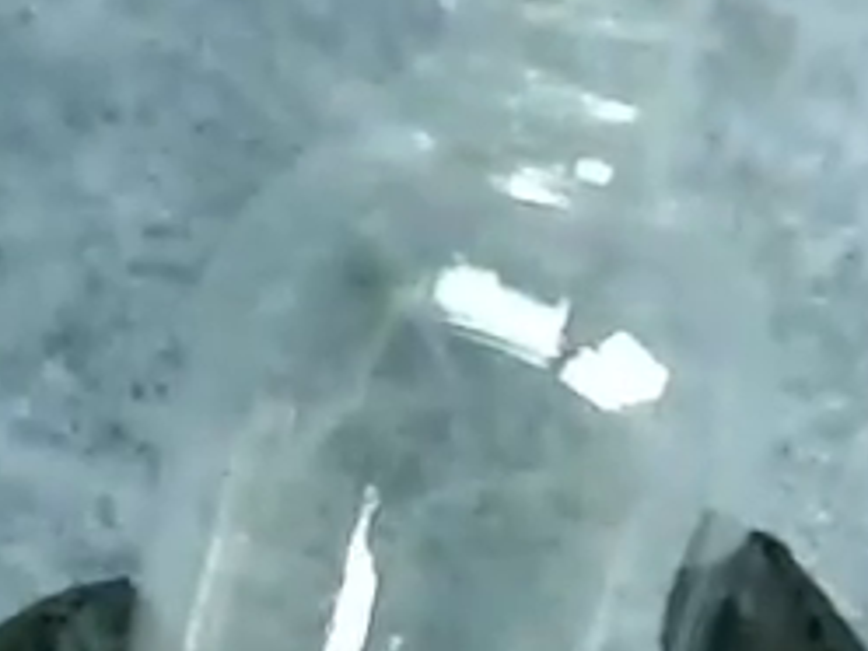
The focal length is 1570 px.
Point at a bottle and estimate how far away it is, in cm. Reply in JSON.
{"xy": [390, 351], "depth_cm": 12.3}
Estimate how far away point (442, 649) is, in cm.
12.6
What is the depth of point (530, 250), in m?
0.122
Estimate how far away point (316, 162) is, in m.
0.129
